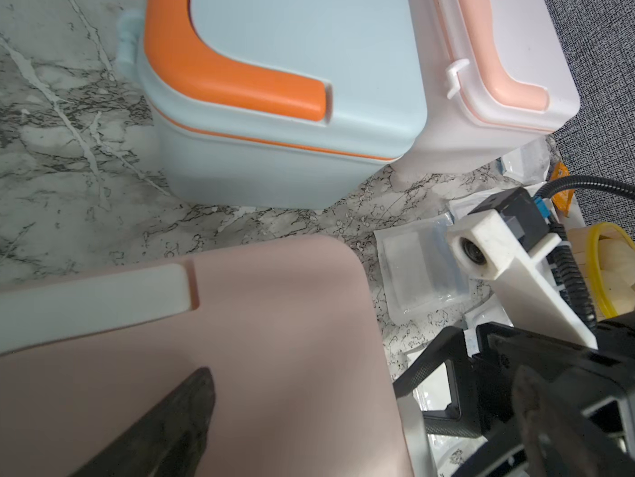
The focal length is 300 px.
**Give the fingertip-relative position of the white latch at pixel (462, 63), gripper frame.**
87 mm right, 78 mm up and 209 mm forward.

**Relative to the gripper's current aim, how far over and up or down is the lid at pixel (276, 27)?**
38 mm left and 97 mm up.

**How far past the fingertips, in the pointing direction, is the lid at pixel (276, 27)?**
103 mm.

